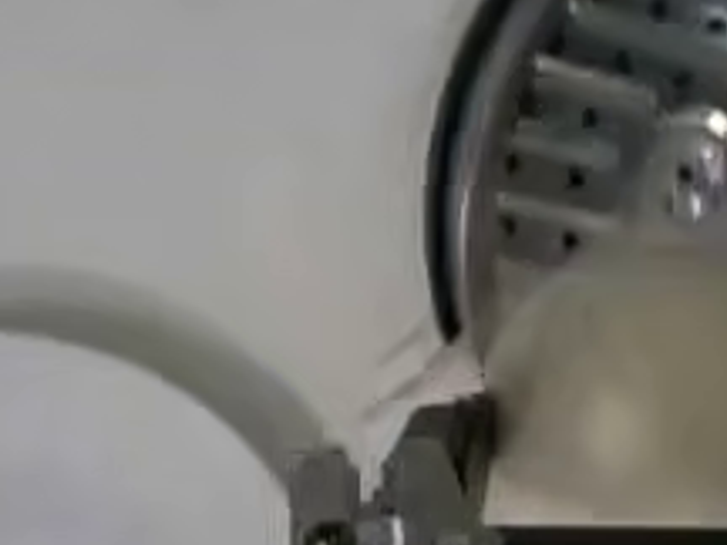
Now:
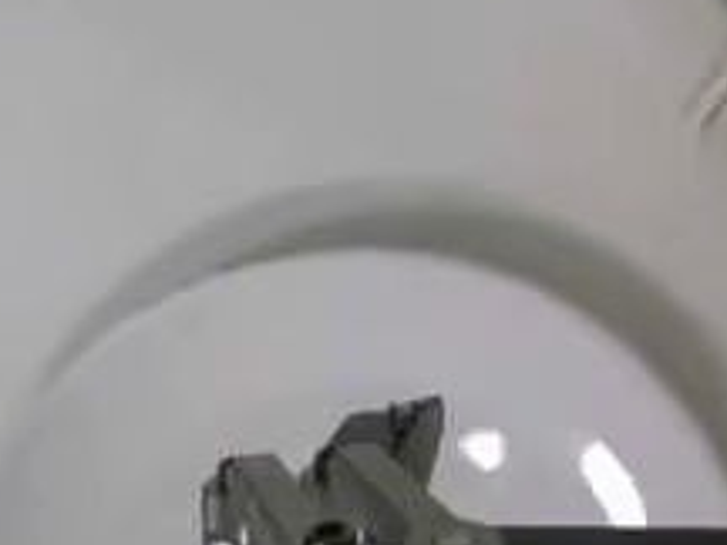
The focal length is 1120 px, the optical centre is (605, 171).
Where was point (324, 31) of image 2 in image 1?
[111, 151]
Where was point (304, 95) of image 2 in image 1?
[73, 198]
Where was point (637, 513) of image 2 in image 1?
out of view
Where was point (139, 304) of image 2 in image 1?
out of view
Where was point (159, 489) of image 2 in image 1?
out of view
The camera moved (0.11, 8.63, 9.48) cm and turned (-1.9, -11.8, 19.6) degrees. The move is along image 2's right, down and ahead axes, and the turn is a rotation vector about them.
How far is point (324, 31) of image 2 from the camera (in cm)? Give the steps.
Same point in image 1: (111, 151)
Lens distortion: small
Without the rotation = (111, 151) rotated by (1.9, 11.8, -19.6) degrees = (377, 235)
Shift in y = 235 - 31 = 204 px
Pixels from centre = 235 - 171 = 64 px
Depth = (focal length × move down - pixels from centre × move ahead) / shift = (1120 × 8.63 - 64 × 9.48) / 204 = (9665.6 - 606.72) / 204 = 9058.88 / 204 = 44.4 cm
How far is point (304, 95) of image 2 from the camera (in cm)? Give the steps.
Same point in image 1: (73, 198)
Lens distortion: small
Without the rotation = (73, 198) rotated by (1.9, 11.8, -19.6) degrees = (361, 288)
Shift in y = 288 - 95 = 193 px
Pixels from centre = 288 - 171 = 117 px
Depth = (focal length × move down - pixels from centre × move ahead) / shift = (1120 × 8.63 - 117 × 9.48) / 193 = (9665.6 - 1109.16) / 193 = 8556.44 / 193 = 44.3 cm
